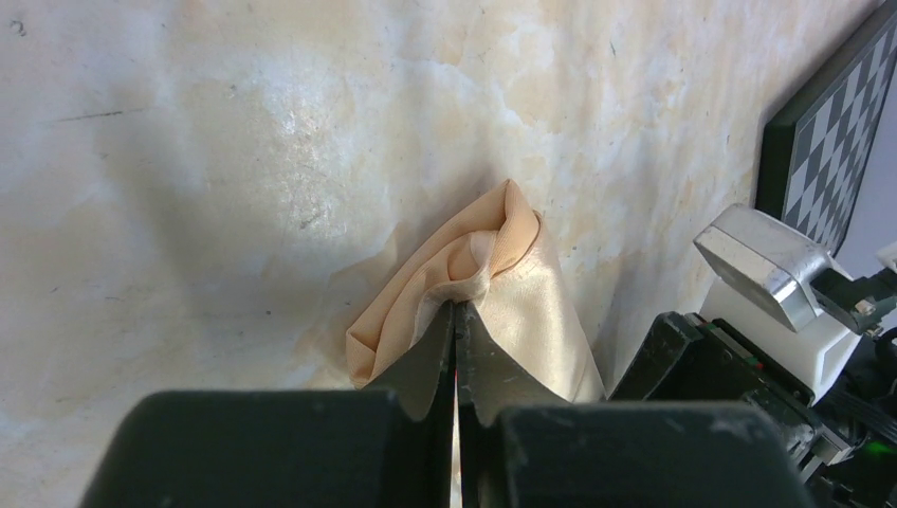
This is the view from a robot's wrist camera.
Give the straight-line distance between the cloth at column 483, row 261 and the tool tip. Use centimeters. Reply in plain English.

Something like 2 cm.

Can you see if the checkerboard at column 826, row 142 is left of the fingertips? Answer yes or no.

No

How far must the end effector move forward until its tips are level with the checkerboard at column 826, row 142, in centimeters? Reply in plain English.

The checkerboard at column 826, row 142: 24 cm.

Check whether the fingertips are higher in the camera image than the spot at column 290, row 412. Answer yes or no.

Yes.

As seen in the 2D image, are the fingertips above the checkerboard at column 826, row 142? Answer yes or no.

No.

